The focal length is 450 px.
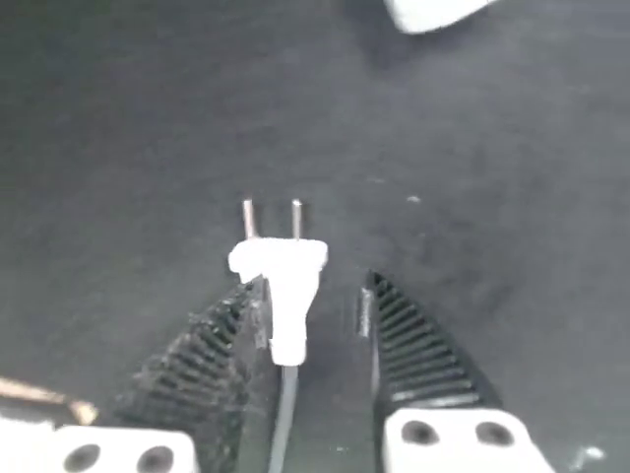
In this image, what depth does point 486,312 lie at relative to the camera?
0.14 m

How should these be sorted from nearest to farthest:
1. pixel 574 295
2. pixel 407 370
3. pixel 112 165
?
pixel 407 370
pixel 112 165
pixel 574 295

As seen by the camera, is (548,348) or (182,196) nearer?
(182,196)

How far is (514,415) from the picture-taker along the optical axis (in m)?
0.16

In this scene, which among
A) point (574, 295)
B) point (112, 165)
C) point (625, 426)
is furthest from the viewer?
point (625, 426)

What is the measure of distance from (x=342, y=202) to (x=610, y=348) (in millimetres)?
109

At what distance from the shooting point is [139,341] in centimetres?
13.0

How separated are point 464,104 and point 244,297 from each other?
76mm

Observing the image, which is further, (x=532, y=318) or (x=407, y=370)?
(x=532, y=318)

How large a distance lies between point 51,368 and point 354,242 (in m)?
0.09

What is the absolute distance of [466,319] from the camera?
0.14 metres

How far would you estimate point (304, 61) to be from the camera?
108 millimetres

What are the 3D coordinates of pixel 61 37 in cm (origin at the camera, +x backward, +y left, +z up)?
(-10.0, 5.6, 4.3)

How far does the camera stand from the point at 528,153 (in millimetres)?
124

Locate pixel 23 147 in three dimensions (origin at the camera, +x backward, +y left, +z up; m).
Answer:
(-0.108, 0.069, 0.020)

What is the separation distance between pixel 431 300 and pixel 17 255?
0.380 feet

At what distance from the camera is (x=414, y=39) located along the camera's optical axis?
0.360 ft

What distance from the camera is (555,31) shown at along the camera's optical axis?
11.3 cm

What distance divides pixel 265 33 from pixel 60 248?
0.08 metres

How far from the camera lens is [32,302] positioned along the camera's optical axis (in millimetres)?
122

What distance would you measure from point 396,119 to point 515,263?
5.9 centimetres

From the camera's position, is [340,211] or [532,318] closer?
[340,211]

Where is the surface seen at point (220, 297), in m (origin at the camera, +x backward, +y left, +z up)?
(-0.128, 0.025, -0.019)
